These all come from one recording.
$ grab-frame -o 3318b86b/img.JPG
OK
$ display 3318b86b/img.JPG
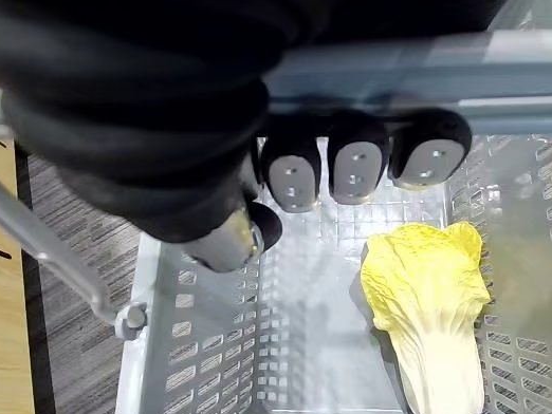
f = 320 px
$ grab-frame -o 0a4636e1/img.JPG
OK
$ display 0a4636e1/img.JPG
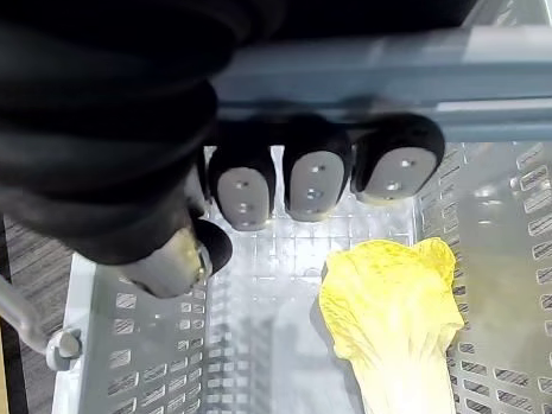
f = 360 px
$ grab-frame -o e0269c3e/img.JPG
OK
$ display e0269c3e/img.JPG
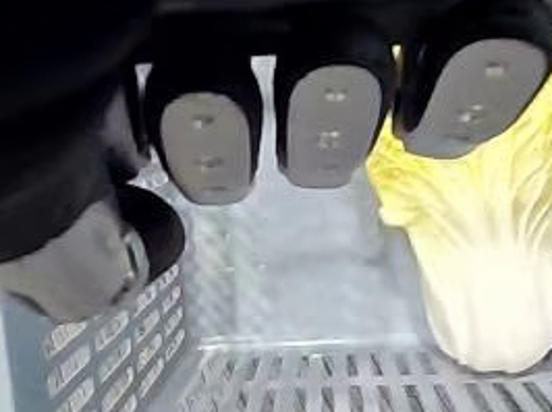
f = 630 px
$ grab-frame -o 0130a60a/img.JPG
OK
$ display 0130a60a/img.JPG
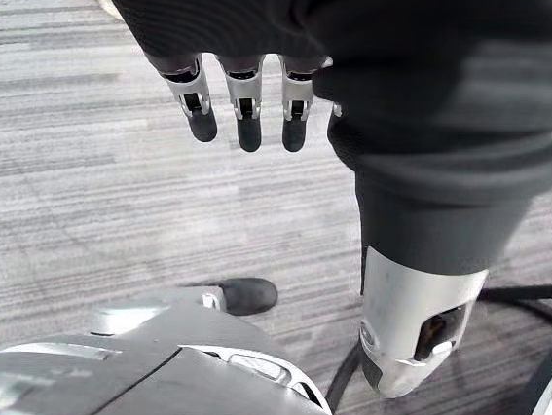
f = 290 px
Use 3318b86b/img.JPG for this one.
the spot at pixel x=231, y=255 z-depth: 9cm
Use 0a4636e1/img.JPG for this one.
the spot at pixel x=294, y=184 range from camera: 9cm
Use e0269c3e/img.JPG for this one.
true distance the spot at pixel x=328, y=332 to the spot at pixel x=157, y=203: 25cm
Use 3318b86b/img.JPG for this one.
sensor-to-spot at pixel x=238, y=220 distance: 8cm
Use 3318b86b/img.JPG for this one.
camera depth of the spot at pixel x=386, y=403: 27cm
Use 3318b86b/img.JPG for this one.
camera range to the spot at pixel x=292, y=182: 9cm
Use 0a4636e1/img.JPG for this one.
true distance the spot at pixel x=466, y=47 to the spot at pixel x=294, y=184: 4cm
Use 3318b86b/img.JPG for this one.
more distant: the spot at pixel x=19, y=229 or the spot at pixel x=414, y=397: the spot at pixel x=414, y=397
